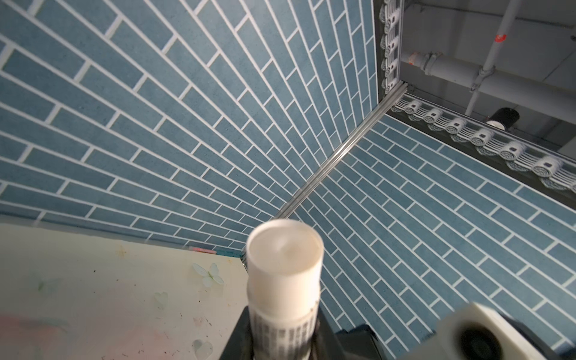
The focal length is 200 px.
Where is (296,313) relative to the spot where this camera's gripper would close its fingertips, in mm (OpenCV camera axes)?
(6, -19, -35)

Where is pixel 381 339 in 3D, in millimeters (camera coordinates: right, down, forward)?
(305, 401, 606)

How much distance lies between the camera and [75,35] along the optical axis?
292mm

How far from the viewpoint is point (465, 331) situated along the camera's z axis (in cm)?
11.5

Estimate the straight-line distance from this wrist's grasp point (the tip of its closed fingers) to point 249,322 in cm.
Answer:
1.9

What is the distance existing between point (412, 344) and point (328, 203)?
0.473 m

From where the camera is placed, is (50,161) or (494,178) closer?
(50,161)

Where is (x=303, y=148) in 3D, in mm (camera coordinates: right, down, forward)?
(81, -158, 715)

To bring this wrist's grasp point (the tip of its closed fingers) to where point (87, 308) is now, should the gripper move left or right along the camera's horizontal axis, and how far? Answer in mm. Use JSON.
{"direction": "left", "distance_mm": 330}

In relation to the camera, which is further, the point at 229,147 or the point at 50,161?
the point at 229,147

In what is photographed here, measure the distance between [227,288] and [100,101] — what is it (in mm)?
550

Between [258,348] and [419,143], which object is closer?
[258,348]

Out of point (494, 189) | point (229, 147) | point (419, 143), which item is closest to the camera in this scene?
point (229, 147)

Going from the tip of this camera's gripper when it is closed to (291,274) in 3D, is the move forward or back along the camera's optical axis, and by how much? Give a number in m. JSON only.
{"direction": "back", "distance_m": 0.041}

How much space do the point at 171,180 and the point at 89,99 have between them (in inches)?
8.33

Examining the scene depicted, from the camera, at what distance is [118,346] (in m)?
0.341

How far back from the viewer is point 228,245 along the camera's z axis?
822 millimetres

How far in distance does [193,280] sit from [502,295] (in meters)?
0.822

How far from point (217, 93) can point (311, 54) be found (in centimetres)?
26.0

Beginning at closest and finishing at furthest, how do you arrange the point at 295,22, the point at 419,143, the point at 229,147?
the point at 295,22 → the point at 229,147 → the point at 419,143

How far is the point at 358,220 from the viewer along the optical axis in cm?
73.9

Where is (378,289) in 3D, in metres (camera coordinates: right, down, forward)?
(0.316, 0.277, 0.646)

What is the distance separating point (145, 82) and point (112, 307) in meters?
0.392

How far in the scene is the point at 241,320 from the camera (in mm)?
83

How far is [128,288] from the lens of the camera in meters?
0.423

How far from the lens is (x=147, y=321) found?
404 mm

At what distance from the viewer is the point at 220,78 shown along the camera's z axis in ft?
1.407
